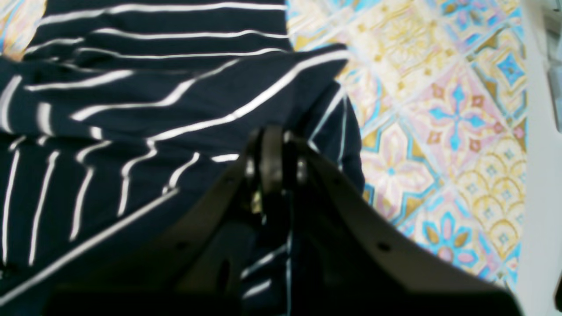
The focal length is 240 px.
between the spot at (x=559, y=149) and the point near (x=153, y=109) which is further from camera
Answer in JSON.
Answer: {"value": "spot at (x=559, y=149)"}
How far into the scene is the spot at (x=30, y=199), counting from the camera (centimeters)? Answer in JSON.
Answer: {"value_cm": 15.5}
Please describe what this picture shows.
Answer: A crumpled dark fabric item with white stripes lies on a surface decorated with colourful floral, tile-like motifs, with dark, blurred gripper parts in the foreground.
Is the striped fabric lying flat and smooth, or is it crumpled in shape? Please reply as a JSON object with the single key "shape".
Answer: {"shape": "crumpled"}
Is it more than 54 cm from the camera to the spot at (x=367, y=102)? Answer in JSON.
Answer: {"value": false}
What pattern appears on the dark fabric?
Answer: Thin white stripes
